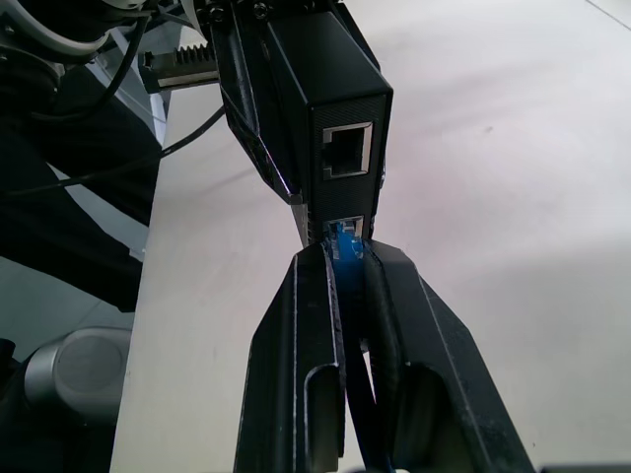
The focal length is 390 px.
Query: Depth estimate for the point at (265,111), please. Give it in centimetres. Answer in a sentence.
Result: From the viewpoint of this photo, the point at (265,111) is 9.3 centimeters away.
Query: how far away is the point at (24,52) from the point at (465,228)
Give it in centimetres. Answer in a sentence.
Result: distance from the point at (465,228) to the point at (24,52) is roughly 26.9 centimeters
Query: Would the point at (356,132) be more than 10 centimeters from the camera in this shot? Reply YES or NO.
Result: NO.
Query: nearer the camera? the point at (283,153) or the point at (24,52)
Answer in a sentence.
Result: Checking the point at (283,153) against the point at (24,52), the one with less depth is the point at (283,153).
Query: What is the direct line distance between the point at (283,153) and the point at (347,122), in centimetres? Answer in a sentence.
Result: The point at (347,122) lies at a distance from the point at (283,153) of about 1.8 centimeters.
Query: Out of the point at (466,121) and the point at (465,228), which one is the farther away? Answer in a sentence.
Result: Of the point at (466,121) and the point at (465,228), the one with the larger depth is the point at (466,121).
